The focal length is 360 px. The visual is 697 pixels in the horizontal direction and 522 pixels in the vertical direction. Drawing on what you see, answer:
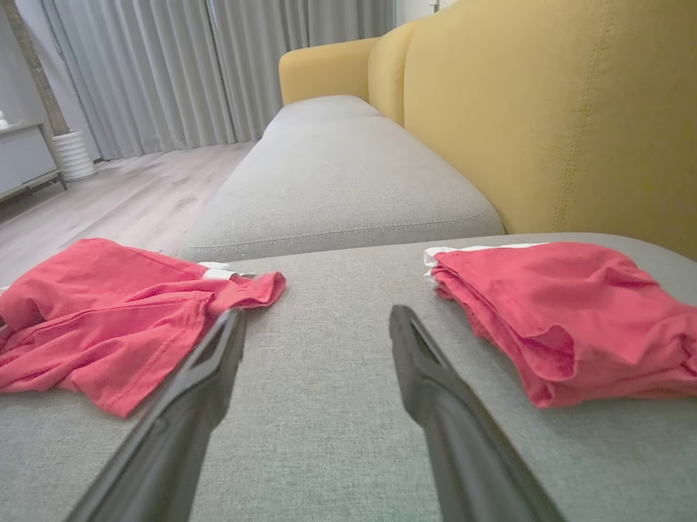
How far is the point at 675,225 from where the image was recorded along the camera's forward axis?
52.2 centimetres

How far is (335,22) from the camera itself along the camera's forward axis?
3.232 m

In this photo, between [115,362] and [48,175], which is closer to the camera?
[115,362]

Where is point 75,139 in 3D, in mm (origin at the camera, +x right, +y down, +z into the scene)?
(-2213, -1000, 2741)

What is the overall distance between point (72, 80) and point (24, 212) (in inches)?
70.80

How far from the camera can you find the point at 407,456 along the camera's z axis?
0.182 meters

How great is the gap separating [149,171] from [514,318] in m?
3.179

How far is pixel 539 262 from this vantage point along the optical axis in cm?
26.6

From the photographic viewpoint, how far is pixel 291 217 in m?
0.592

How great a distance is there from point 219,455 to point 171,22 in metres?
3.938

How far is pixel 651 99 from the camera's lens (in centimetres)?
45.1

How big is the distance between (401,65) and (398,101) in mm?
129

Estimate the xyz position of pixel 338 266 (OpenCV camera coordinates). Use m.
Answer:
(-0.011, 0.006, 0.378)

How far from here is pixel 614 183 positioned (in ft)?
1.631

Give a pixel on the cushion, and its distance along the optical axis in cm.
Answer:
[593, 126], 47.6 cm

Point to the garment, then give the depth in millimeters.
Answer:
[86, 318], 253 millimeters

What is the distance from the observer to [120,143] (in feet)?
11.441

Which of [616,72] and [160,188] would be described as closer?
[616,72]

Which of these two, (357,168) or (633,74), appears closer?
(633,74)
